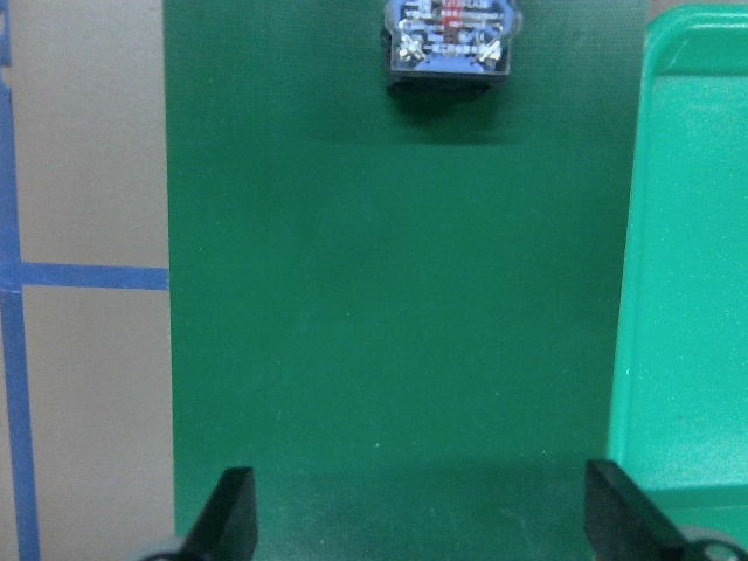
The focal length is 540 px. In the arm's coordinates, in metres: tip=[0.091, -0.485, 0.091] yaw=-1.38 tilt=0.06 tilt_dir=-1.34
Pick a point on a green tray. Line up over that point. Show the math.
Green tray: pixel (679, 427)
Where the gripper would land: (405, 437)
Gap right in the image ≈ 0.141 m
Gap up in the image ≈ -0.028 m
Image right, in the arm's axes = (cos(yaw), sin(yaw)) = (cos(-1.38), sin(-1.38)) = (0.190, -0.982)
Image up, in the arm's axes = (-sin(yaw), cos(yaw)) = (0.982, 0.190)
Move = gap right * image right + gap up * image up = 0.141 * (0.190, -0.982) + (-0.028) * (0.982, 0.190) = (-0.001, -0.144) m
Goal = tip + move = (0.091, -0.485) + (-0.001, -0.144) = (0.090, -0.629) m
Distance to move = sqrt((-0.001)^2 + (-0.144)^2) = 0.144 m
Already lined up (within 0.02 m)? 0.144 >= 0.02, so no
